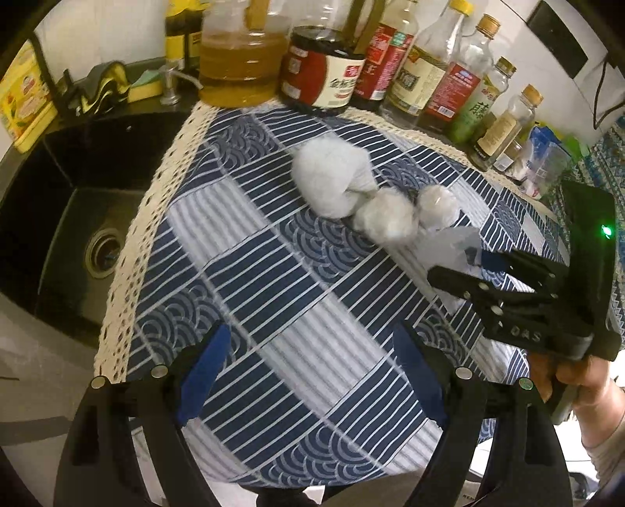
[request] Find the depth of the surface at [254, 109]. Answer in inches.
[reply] 10.4
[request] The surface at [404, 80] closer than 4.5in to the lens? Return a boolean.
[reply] False
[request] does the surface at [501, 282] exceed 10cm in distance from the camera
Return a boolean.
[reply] True
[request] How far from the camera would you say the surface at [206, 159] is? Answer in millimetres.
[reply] 218
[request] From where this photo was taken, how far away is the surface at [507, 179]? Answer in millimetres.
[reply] 369
